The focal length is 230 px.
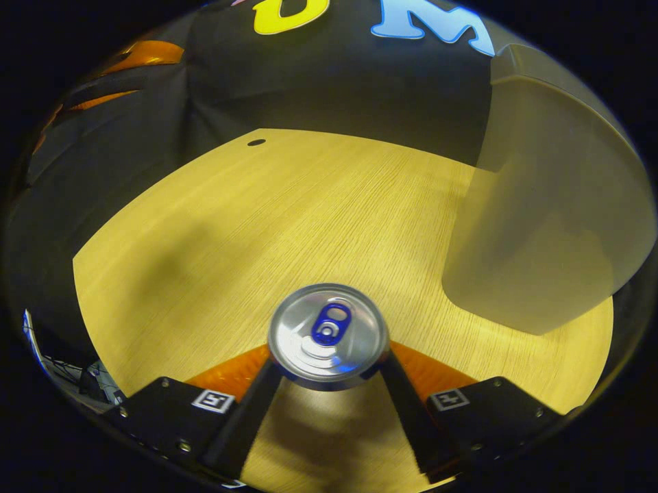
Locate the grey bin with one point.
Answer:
[547,219]

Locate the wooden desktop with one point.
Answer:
(273, 219)

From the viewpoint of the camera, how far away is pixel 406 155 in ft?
1.34

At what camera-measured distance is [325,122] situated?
1.642 feet

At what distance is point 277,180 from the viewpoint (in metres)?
0.35

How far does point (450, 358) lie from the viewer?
0.14 m

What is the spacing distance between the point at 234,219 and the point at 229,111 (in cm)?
63.1

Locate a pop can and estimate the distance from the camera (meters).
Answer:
[328,334], 0.110 meters

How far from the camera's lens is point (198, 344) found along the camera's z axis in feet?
0.53

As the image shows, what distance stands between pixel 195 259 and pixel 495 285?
318mm

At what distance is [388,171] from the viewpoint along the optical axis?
0.35 metres

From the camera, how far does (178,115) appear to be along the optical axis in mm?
491

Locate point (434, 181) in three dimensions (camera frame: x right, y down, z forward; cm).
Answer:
(18.0, -12.7, 33.2)

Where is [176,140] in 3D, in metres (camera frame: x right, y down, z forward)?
(-0.542, -0.435, 0.551)

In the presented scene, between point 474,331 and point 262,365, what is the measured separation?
185 mm

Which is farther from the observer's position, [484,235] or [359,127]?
[359,127]

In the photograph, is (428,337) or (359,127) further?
(359,127)

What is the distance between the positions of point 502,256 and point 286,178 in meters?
0.33

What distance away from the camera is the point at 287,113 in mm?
520

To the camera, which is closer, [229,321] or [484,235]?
[484,235]
